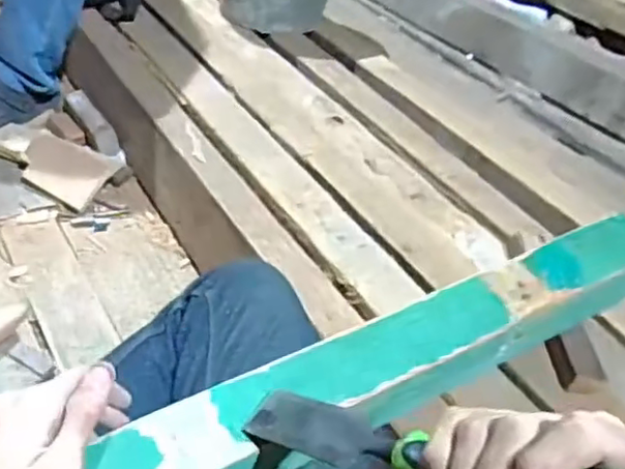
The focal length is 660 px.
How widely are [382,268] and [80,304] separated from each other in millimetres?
395

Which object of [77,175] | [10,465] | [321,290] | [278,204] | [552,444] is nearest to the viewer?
[552,444]

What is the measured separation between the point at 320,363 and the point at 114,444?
162 mm

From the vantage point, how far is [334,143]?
105.0cm

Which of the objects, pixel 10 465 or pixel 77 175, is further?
pixel 77 175

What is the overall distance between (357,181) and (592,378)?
1.323 feet

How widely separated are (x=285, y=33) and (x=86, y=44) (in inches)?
16.52

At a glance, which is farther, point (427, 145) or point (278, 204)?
point (427, 145)

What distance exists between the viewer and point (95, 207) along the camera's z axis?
1000 millimetres

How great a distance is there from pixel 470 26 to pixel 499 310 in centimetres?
140.7

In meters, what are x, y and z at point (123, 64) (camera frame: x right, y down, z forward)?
(-0.326, -0.289, 1.127)

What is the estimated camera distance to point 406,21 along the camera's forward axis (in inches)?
76.68

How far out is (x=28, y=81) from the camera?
1.103 meters

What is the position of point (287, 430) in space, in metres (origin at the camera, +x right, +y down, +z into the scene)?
(-0.016, 0.122, 0.402)

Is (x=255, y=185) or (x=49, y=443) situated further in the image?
(x=255, y=185)

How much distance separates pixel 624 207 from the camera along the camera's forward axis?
3.688 feet

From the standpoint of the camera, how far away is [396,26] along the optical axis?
194.2cm

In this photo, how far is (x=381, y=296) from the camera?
30.07 inches

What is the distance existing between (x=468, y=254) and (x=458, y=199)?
0.111m

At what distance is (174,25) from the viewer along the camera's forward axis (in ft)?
4.319

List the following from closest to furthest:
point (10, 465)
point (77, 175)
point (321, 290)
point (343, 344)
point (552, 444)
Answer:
point (552, 444) → point (10, 465) → point (343, 344) → point (321, 290) → point (77, 175)

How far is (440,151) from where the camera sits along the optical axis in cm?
107.2

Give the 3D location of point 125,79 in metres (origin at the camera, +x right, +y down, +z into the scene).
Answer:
(-0.308, -0.253, 1.076)
